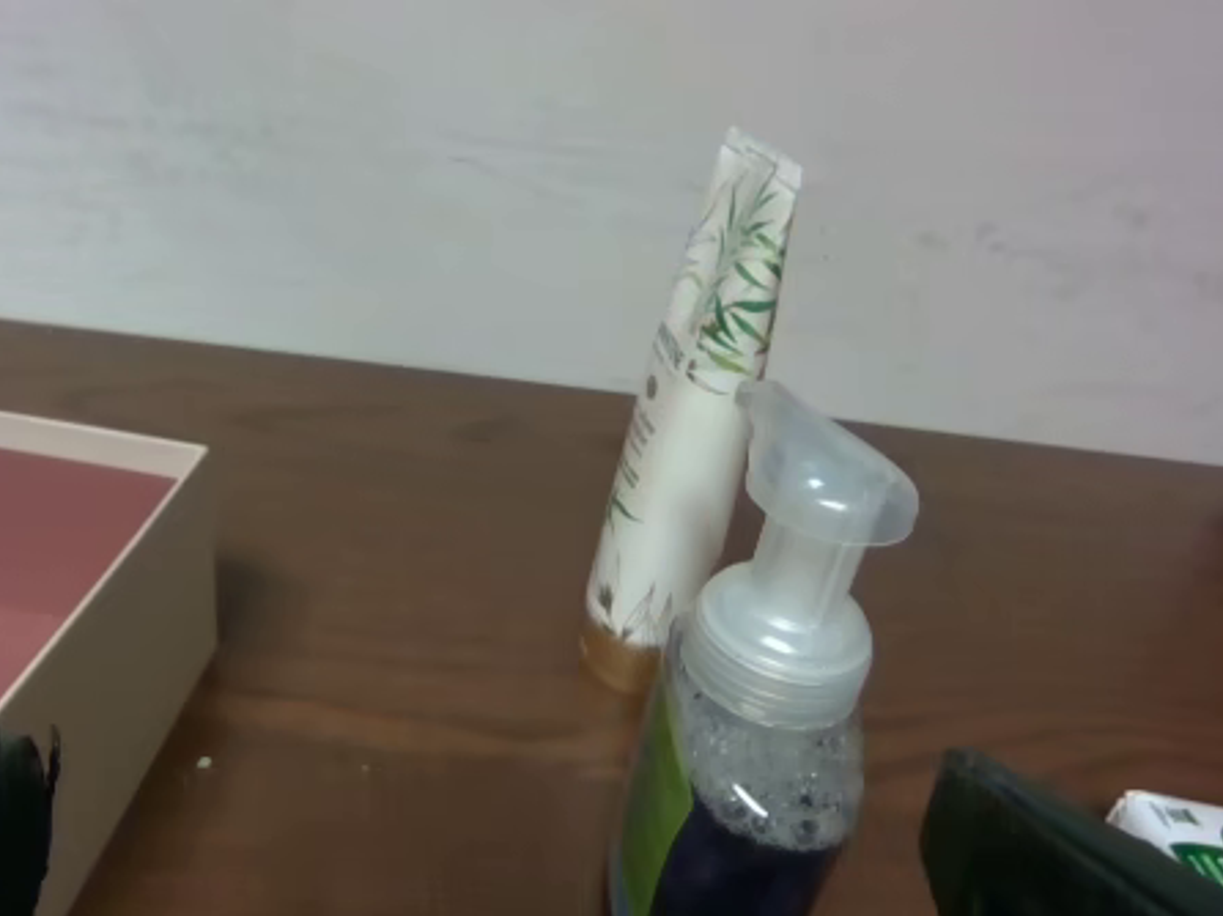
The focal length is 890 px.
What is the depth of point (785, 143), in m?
0.524
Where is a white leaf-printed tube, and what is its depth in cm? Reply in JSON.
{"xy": [664, 525], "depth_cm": 31.8}
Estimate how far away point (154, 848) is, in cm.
27.5
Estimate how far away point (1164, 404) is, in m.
0.601
